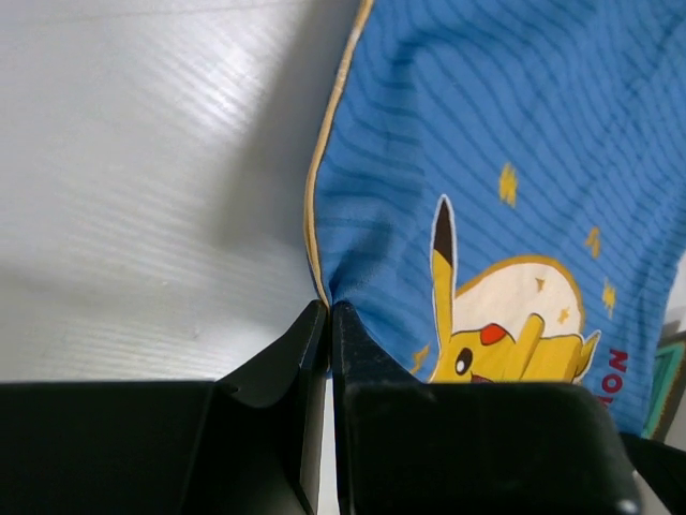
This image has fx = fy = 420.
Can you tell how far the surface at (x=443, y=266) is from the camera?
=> 9.1 in, roughly.
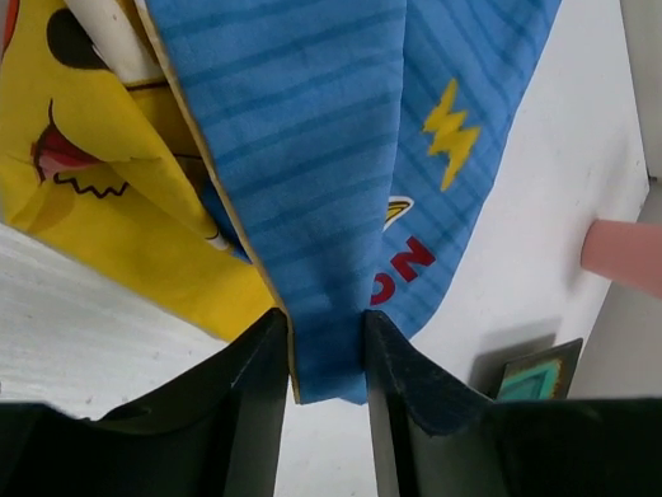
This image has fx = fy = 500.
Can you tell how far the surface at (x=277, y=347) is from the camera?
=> 4.9 in, roughly.
